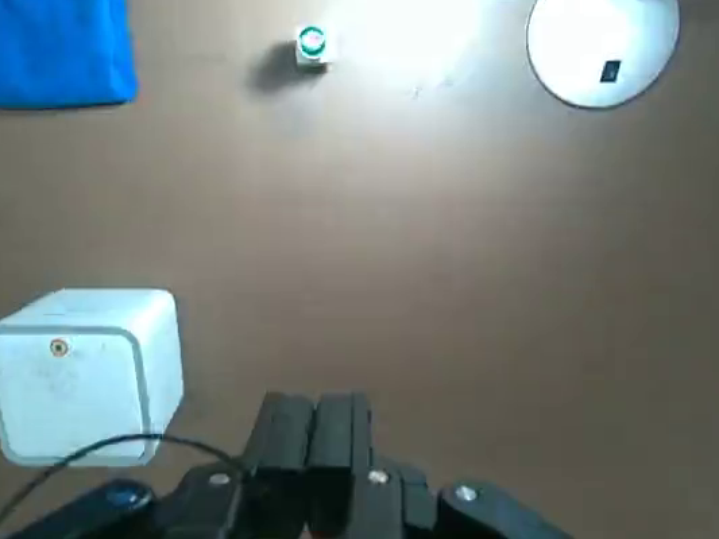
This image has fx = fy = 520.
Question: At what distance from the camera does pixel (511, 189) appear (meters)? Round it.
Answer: 0.54 m.

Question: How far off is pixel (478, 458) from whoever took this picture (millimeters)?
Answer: 643 mm, roughly.

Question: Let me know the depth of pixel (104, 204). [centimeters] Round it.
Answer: Approximately 54 cm.

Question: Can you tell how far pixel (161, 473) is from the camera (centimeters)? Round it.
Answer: It's roughly 65 cm from the lens.

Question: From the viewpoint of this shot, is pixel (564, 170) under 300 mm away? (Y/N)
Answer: N

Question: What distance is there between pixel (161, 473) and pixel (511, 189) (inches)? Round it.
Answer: roughly 21 in

